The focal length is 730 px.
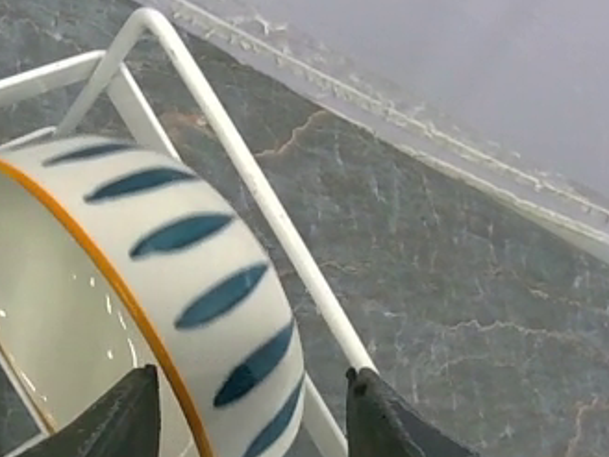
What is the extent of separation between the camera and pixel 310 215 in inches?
14.34

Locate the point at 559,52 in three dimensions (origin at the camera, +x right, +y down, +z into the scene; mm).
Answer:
(117, -80, 349)

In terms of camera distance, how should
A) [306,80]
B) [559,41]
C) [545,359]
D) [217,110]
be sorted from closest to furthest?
[217,110], [559,41], [306,80], [545,359]

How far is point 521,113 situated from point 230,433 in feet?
0.98

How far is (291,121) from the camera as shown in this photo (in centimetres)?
37.7

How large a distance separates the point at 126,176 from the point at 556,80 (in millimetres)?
271

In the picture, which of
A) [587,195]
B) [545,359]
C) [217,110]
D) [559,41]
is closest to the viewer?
[217,110]

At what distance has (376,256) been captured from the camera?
381 mm

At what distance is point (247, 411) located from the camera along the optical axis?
14.8 cm

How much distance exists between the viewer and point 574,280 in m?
0.47

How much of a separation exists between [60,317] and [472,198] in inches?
11.34

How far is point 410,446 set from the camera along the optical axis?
9.8 centimetres

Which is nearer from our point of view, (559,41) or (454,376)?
(559,41)

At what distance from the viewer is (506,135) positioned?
414mm

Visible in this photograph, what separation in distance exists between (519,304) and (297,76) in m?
0.19

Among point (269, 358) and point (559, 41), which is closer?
point (269, 358)

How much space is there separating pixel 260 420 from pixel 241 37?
247 mm

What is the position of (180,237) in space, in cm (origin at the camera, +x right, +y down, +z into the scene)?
(-2.6, 0.2, 15.0)

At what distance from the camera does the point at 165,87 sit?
1.115ft

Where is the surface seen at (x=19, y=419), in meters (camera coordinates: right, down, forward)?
(-0.107, 0.071, 0.258)

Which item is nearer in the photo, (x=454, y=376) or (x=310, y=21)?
(x=310, y=21)

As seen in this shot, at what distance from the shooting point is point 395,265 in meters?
0.39

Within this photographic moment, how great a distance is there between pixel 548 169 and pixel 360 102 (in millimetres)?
129
